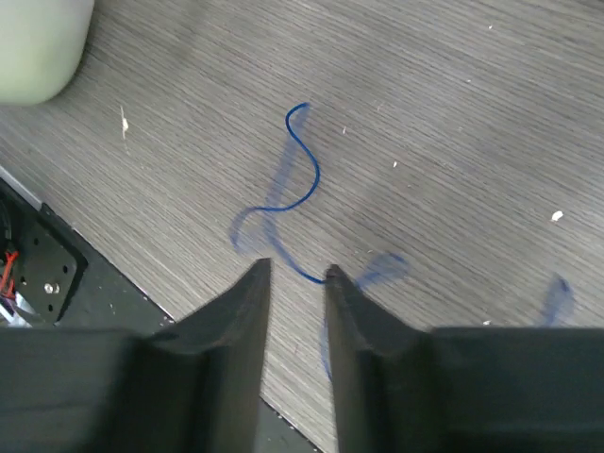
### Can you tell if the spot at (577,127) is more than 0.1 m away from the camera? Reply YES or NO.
YES

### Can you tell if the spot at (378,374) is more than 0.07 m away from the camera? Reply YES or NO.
NO

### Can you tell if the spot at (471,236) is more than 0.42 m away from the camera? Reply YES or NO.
NO

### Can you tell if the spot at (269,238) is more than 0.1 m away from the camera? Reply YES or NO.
YES

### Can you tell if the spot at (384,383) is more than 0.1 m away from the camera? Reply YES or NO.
NO

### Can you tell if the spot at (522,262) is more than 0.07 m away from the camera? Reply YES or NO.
YES

